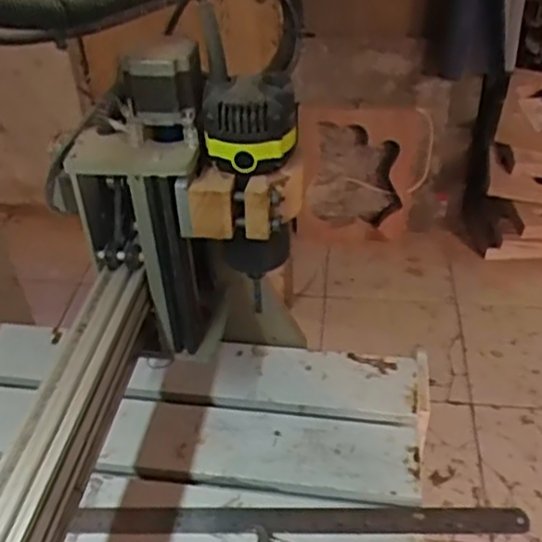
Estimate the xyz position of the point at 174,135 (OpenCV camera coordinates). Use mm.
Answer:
(-80, -112, 560)

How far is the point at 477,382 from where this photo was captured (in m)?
1.806

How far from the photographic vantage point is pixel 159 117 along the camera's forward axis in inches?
21.42

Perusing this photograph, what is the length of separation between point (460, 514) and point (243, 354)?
1.021 ft

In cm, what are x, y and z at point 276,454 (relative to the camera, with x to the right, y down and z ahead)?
(0.5, 19.3, 71.6)

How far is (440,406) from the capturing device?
5.732 ft

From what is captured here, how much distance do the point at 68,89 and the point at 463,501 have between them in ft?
5.453

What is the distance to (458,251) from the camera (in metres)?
2.205

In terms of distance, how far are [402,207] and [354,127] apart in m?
0.320

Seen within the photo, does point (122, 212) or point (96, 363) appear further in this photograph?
point (122, 212)

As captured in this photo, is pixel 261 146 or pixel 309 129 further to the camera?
pixel 309 129

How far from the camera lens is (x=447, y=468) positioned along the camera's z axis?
1.607 metres

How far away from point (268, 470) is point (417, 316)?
1342 mm

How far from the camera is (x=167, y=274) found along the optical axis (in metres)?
0.611

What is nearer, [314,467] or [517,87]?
[314,467]

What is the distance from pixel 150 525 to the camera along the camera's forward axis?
65.1 centimetres

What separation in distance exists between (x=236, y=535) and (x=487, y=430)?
1219 mm

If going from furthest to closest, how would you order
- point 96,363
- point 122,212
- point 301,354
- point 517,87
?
point 517,87, point 301,354, point 122,212, point 96,363

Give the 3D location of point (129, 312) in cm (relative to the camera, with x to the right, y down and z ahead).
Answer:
(-12.5, 3.6, 59.9)

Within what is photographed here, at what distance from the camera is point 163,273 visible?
24.04 inches

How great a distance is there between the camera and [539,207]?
6.402 feet

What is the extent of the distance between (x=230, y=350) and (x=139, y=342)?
188 mm

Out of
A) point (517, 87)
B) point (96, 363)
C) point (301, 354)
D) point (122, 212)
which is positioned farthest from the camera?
point (517, 87)
